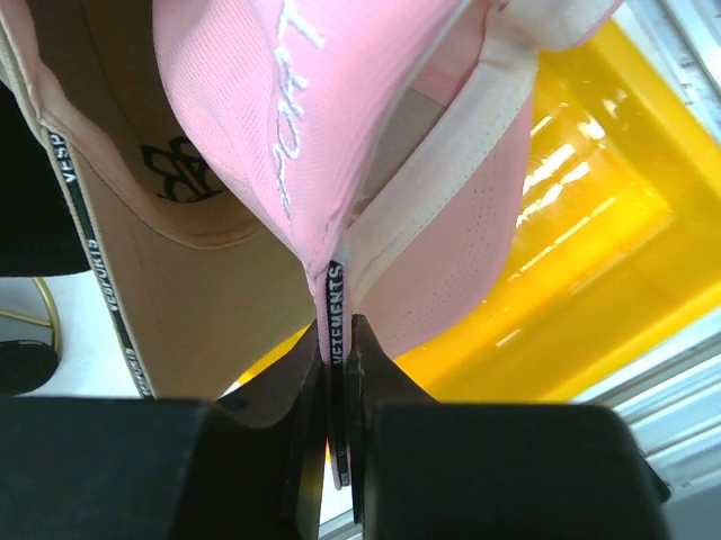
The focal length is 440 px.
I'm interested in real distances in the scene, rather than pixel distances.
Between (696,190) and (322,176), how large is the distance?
196mm

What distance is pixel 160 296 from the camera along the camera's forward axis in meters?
0.12

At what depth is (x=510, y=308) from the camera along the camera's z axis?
27.3 cm

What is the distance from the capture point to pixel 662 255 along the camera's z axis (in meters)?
0.23

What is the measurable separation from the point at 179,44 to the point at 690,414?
0.35 m

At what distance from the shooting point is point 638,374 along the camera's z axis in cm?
28.2

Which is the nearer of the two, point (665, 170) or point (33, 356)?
point (665, 170)

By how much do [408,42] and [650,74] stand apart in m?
0.15

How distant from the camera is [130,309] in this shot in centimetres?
11.2

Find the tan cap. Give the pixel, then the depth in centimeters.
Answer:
[169, 281], 13.0 centimeters

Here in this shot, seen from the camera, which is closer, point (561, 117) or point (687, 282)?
point (687, 282)

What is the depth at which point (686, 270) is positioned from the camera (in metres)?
0.21

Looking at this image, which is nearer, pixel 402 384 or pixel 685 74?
pixel 402 384

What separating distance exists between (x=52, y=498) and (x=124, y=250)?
0.09 m

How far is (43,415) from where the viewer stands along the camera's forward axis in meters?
0.03

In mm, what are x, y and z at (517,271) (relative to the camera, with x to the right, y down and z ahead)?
(94, -3, 264)

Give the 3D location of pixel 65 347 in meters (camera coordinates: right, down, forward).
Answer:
(-0.234, 0.056, 0.346)

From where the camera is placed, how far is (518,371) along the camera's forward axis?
0.874 feet
